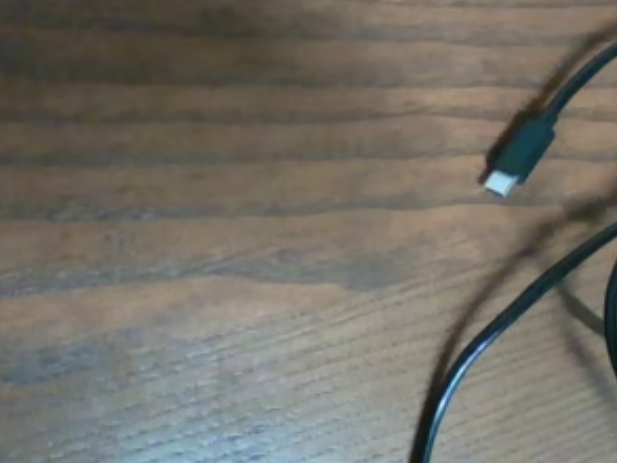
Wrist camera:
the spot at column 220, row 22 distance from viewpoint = 18.5 centimetres.
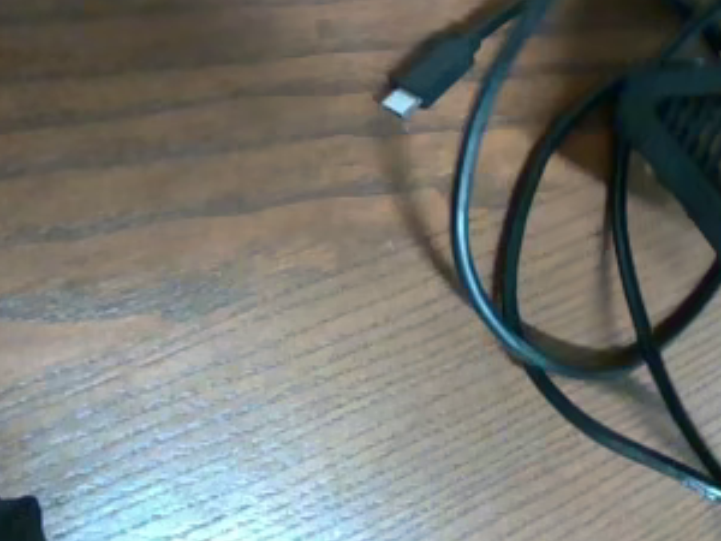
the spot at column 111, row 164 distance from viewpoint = 17.6 centimetres.
